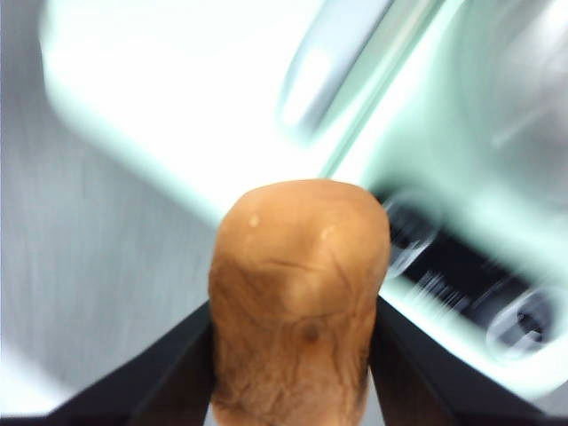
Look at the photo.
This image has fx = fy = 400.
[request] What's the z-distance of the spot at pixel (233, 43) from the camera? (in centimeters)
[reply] 20.5
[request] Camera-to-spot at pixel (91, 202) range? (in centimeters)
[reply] 31.4
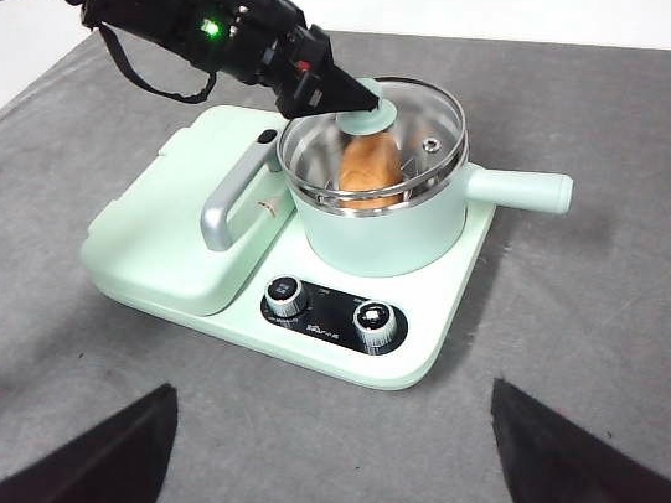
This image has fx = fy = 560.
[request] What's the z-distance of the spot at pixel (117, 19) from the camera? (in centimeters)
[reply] 34.6
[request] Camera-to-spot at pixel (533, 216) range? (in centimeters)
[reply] 57.8
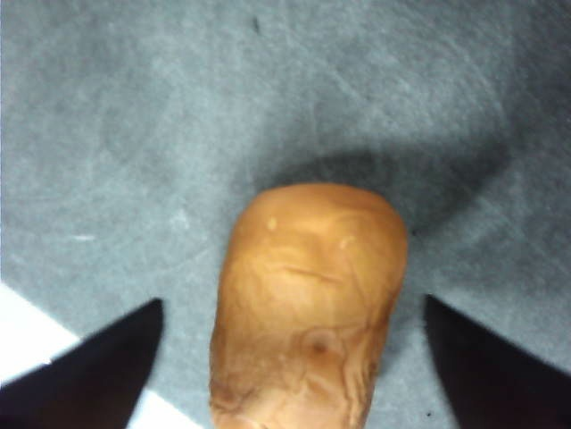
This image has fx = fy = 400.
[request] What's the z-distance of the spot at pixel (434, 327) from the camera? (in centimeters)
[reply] 11.1
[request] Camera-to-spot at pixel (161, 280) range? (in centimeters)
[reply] 15.7
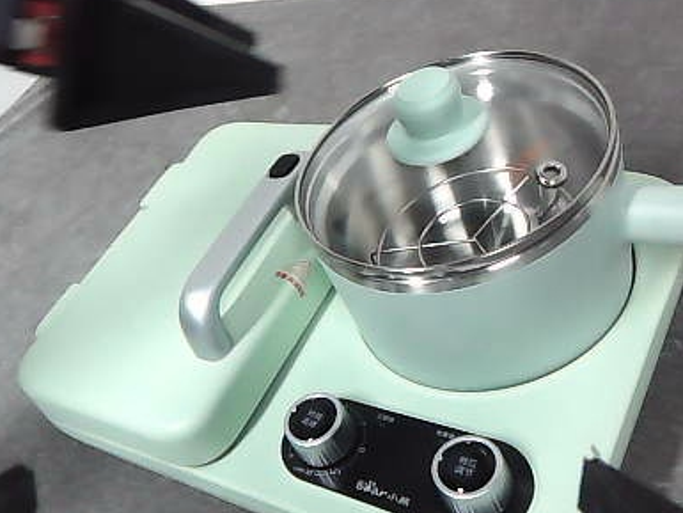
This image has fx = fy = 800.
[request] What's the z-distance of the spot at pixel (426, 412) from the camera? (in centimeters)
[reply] 40.8
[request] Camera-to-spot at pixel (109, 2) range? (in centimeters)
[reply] 30.6
